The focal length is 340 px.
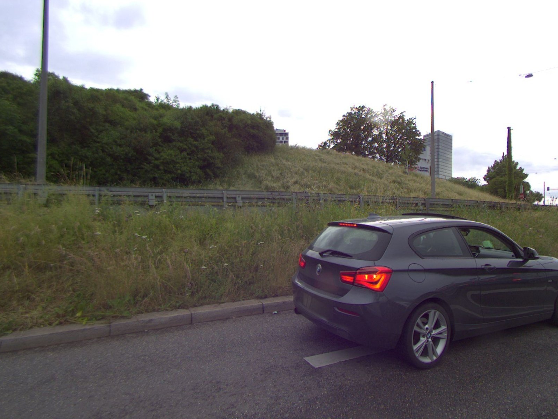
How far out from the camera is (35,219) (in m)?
5.84

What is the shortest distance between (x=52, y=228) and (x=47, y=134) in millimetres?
17454

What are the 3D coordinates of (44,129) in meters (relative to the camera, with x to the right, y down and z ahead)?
(-12.60, -4.13, 19.43)

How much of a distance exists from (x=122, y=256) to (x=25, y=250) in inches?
57.6

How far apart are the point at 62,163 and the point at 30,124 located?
238 centimetres

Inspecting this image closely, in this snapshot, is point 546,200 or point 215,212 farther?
point 546,200

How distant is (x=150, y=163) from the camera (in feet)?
72.0

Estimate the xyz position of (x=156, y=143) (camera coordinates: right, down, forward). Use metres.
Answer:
(-7.88, -4.08, 22.72)

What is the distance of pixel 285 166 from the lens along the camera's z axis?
101 ft

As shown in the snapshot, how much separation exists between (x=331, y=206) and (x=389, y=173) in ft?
101

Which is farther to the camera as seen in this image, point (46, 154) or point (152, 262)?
point (46, 154)

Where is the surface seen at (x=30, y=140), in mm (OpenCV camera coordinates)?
(-13115, -3512, 19155)

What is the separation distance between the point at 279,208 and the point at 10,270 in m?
4.87

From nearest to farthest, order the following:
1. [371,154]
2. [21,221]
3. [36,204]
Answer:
1. [21,221]
2. [36,204]
3. [371,154]

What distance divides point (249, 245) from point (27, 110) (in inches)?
865

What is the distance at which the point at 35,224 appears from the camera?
564cm

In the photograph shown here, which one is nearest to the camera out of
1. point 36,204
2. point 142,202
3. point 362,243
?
point 362,243

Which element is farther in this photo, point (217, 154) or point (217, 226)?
point (217, 154)

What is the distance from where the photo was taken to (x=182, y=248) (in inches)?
221

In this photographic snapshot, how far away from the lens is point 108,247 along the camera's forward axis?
5.57 m

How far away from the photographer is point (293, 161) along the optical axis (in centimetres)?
3257

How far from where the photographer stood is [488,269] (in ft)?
12.0

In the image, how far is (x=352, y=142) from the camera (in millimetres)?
52809
